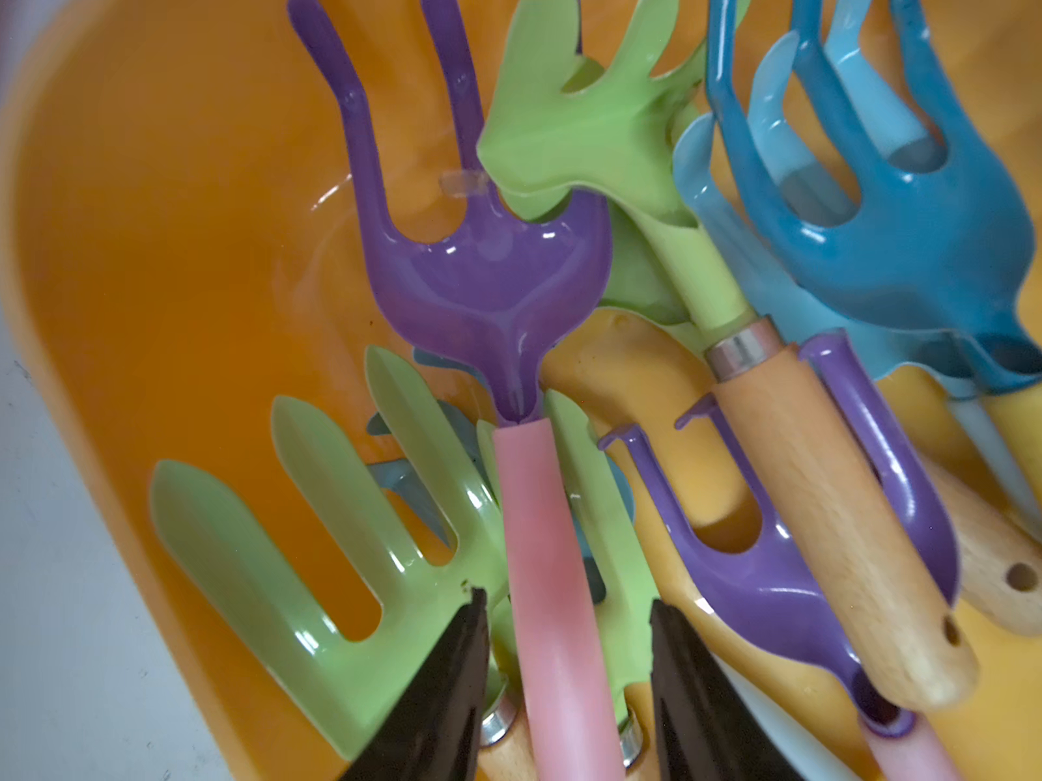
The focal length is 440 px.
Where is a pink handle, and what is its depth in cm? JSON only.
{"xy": [569, 703], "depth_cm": 10.4}
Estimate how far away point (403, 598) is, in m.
0.130
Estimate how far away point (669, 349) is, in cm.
14.3
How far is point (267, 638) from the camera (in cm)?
11.2
